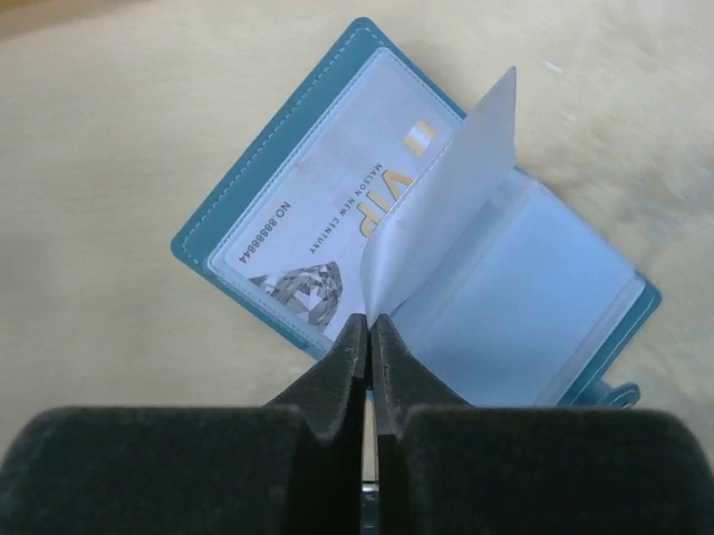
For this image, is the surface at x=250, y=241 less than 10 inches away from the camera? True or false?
True
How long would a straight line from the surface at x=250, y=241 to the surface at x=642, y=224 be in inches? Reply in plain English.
The 3D distance between the surface at x=250, y=241 and the surface at x=642, y=224 comes to 5.9 inches.
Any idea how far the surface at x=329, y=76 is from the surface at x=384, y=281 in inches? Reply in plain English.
The estimated distance from the surface at x=384, y=281 to the surface at x=329, y=76 is 2.8 inches.
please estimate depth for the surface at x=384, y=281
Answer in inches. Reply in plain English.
In camera coordinates, the surface at x=384, y=281 has a depth of 5.6 inches.
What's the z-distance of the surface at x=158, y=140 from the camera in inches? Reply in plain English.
The surface at x=158, y=140 has a depth from the camera of 8.6 inches.
